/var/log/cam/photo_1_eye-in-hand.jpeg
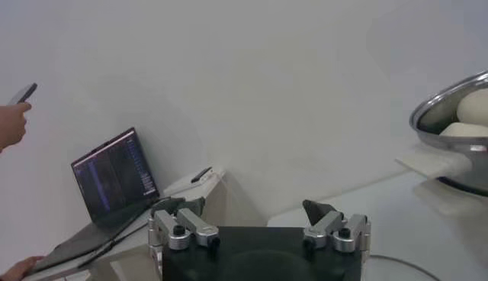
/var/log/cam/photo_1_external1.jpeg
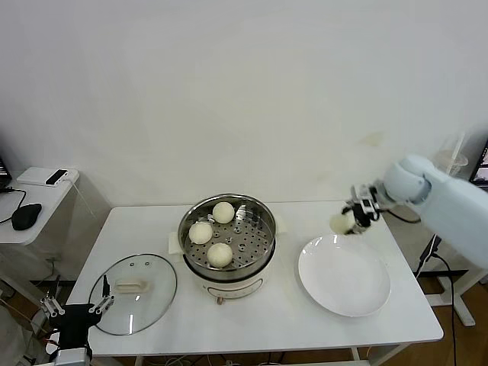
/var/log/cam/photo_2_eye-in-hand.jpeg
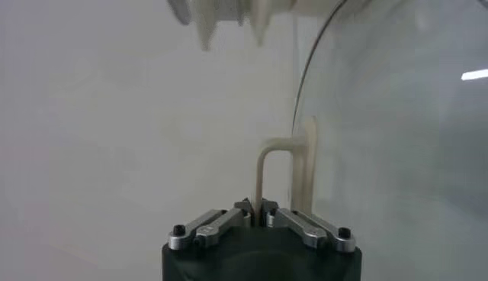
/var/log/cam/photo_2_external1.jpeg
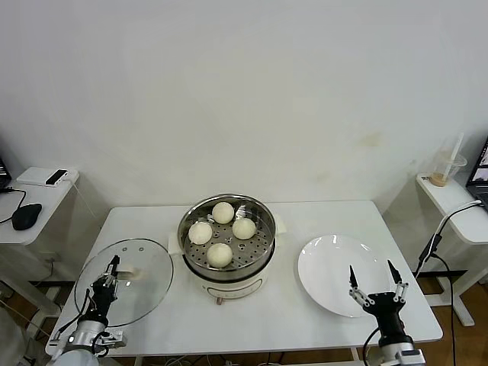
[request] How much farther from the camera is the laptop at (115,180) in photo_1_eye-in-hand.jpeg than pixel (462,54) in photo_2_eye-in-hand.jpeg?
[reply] 77.2 centimeters
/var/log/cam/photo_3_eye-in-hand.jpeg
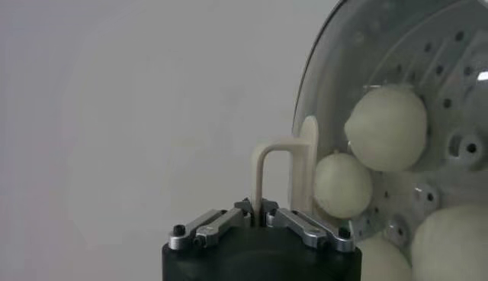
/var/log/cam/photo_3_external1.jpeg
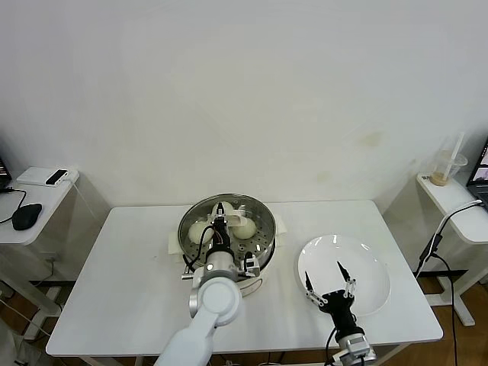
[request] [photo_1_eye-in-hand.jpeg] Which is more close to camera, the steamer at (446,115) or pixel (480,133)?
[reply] Pixel (480,133)
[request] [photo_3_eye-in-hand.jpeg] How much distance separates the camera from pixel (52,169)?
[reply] 51.1 centimeters
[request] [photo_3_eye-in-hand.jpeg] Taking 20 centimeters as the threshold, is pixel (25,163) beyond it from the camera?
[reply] Yes
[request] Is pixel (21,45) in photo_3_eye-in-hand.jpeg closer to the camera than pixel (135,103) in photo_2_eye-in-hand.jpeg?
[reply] Yes
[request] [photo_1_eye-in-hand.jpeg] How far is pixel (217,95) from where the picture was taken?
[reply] 77.1 centimeters
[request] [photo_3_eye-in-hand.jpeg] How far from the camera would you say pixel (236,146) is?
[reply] 51.7 centimeters
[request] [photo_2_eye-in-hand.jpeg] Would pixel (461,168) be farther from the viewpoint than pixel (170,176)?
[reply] No
